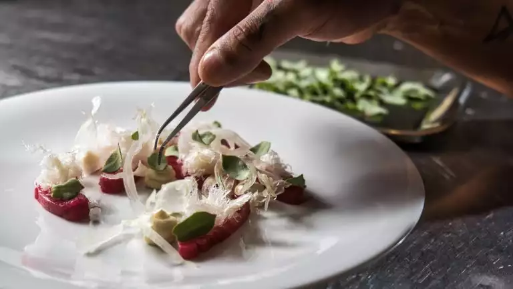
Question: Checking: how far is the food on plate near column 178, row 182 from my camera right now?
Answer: Close to 55.8 centimetres.

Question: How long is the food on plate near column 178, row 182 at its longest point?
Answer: Probably 15.6 centimetres.

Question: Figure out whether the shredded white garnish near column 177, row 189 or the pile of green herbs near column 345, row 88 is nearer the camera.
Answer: The nearer one is the shredded white garnish.

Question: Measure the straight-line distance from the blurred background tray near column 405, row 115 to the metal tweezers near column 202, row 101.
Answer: Just about 22.7 centimetres.

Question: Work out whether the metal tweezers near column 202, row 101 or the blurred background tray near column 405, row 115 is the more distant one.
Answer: The farther one is the blurred background tray.

